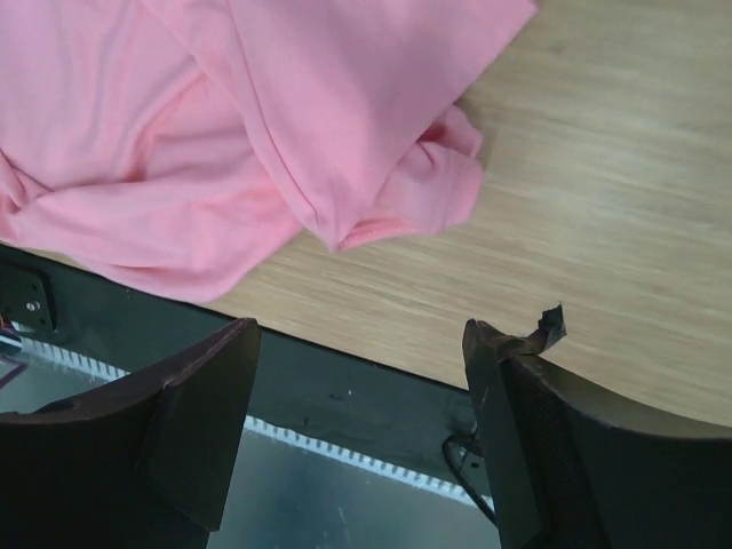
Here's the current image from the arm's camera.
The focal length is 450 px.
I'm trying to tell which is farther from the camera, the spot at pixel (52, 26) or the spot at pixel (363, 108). The spot at pixel (52, 26).
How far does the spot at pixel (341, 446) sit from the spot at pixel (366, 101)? 12.3 inches.
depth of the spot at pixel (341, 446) 16.6 inches.
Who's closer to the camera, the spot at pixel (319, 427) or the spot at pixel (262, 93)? The spot at pixel (262, 93).
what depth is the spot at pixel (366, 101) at 10.1 inches.
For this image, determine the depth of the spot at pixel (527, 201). 10.9 inches.
